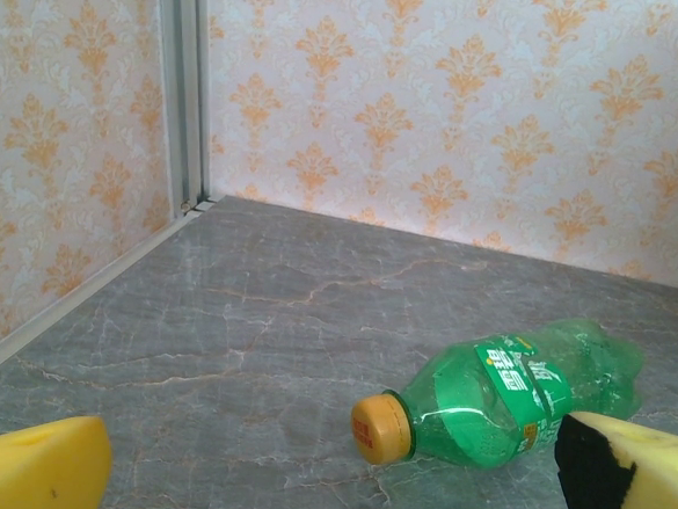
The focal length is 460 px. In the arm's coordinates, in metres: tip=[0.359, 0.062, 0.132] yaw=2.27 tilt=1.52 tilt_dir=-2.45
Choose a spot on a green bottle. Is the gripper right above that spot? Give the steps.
Green bottle: at (489, 399)
Going straight down, the gripper lands: below the picture
Gap right in the picture ≈ 0.083 m
Gap up in the picture ≈ 0.090 m
Picture right, in the arm's axes = (cos(yaw), sin(yaw)) = (cos(2.27), sin(2.27)) = (-0.644, 0.765)
Picture up, in the arm's axes = (-sin(yaw), cos(yaw)) = (-0.765, -0.644)
Move = gap right × picture right + gap up × picture up = 0.083 × (-0.644, 0.765) + 0.090 × (-0.765, -0.644) = (-0.122, 0.006) m
New position = tip + move = (0.359, 0.062) + (-0.122, 0.006) = (0.237, 0.068) m
Length of the move = √((-0.122)² + 0.006²) = 0.122 m
Lined up (within 0.02 m)? 0.122 ≥ 0.02, so no
